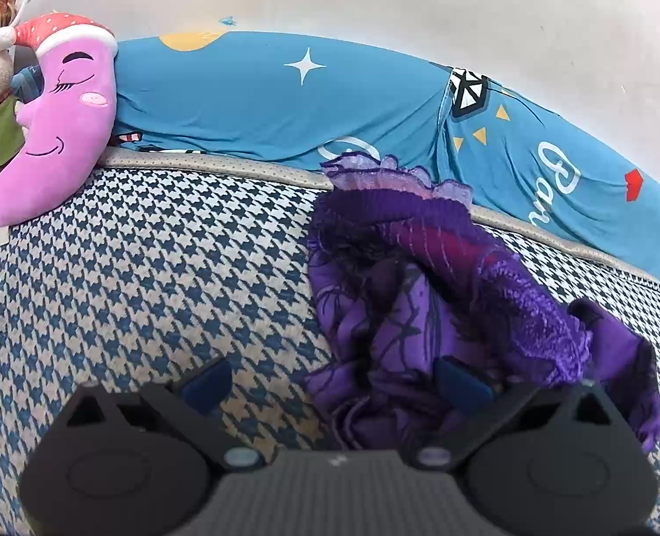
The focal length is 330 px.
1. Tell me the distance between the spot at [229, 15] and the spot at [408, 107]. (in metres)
A straight line from the spot at [229, 15] to the spot at [408, 107] would be 0.312 metres long.
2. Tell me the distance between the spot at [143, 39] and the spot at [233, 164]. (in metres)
A straight line from the spot at [143, 39] to the spot at [233, 164] would be 0.277 metres long.
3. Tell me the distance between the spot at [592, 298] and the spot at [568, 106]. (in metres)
A straight line from the spot at [592, 298] to the spot at [568, 106] would be 0.314 metres long.
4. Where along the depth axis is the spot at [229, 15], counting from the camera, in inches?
The spot at [229, 15] appears at a camera distance of 14.5 inches.
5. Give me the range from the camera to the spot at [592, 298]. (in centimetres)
The spot at [592, 298] sits 31.2 centimetres from the camera.
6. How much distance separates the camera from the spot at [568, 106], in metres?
Seen from the camera, the spot at [568, 106] lies at a depth of 0.373 metres.
